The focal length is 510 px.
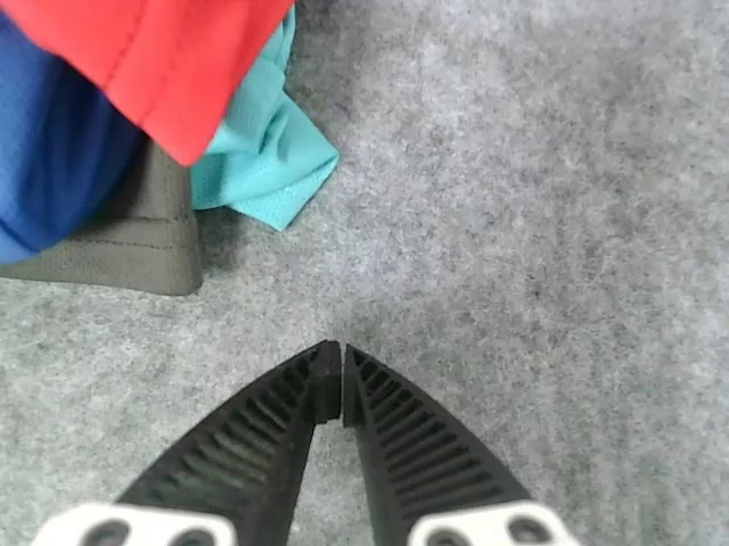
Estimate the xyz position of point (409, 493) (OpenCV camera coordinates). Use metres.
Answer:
(0.005, 0.034, 0.081)

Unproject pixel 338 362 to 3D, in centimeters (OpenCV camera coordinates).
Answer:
(-0.9, 2.1, 12.3)

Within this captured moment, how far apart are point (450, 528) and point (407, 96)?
11.2cm

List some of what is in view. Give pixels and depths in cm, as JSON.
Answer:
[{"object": "dark shirt", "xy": [138, 243], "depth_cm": 11.9}]

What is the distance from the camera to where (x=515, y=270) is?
0.139 m

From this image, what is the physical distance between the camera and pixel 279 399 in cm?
10.3

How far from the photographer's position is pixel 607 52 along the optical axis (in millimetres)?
146

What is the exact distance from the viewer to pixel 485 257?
13.9 cm

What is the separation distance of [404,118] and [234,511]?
10.8 centimetres

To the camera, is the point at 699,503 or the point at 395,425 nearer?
the point at 395,425

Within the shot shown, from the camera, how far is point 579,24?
0.480ft

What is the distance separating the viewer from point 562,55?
0.477ft

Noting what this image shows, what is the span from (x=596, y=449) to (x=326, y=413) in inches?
2.76

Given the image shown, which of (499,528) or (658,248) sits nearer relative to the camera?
(499,528)

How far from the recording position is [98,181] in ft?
0.355

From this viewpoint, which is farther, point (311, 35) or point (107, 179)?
point (311, 35)

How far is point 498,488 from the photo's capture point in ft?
0.268

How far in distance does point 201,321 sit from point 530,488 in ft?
0.313
